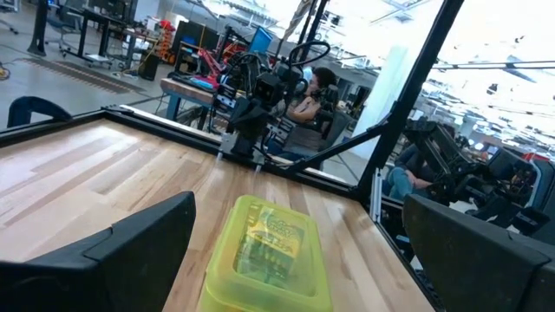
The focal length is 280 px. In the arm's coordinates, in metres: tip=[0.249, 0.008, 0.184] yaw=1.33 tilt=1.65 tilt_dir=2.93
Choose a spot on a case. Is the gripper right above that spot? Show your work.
Case: pixel (269, 256)
Spot straight below the gripper: below the picture
Gap right in the picture ≈ 0.028 m
Gap up in the picture ≈ 0.184 m
Picture right, in the arm's axes = (cos(yaw), sin(yaw)) = (cos(1.33), sin(1.33)) = (0.238, 0.971)
Picture up, in the arm's axes = (-sin(yaw), cos(yaw)) = (-0.971, 0.238)
Move = gap right × picture right + gap up × picture up = 0.028 × (0.238, 0.971) + 0.184 × (-0.971, 0.238) = (-0.172, 0.071) m
New position = tip + move = (0.249, 0.008) + (-0.172, 0.071) = (0.077, 0.079) m
Length of the move = √((-0.172)² + 0.071²) = 0.186 m
Lined up (within 0.02 m)? 0.186 ≥ 0.02, so no
